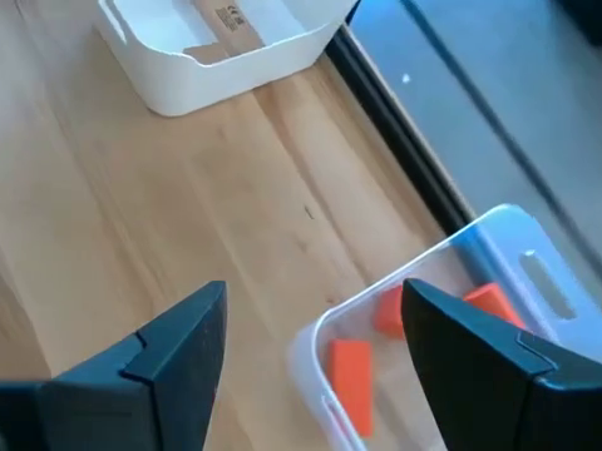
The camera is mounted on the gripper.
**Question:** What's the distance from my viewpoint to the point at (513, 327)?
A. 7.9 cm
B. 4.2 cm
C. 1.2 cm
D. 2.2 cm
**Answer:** A

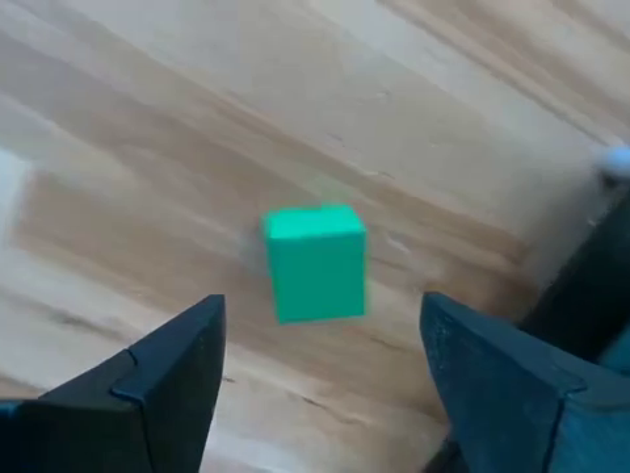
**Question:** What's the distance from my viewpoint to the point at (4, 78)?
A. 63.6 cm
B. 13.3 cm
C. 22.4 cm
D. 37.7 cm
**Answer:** B

